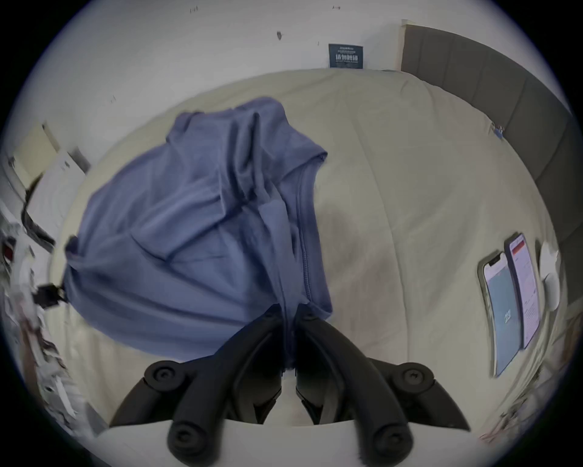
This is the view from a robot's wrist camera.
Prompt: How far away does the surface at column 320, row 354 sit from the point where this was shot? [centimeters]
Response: Approximately 6.2 centimeters.

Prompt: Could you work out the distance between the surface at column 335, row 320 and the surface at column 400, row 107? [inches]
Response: Approximately 17.0 inches.

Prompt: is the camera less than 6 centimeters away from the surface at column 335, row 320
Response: No.

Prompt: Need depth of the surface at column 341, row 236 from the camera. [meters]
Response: Approximately 0.142 meters.

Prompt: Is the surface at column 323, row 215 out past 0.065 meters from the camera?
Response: Yes.

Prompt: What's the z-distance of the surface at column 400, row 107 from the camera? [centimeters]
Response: Approximately 26.5 centimeters.

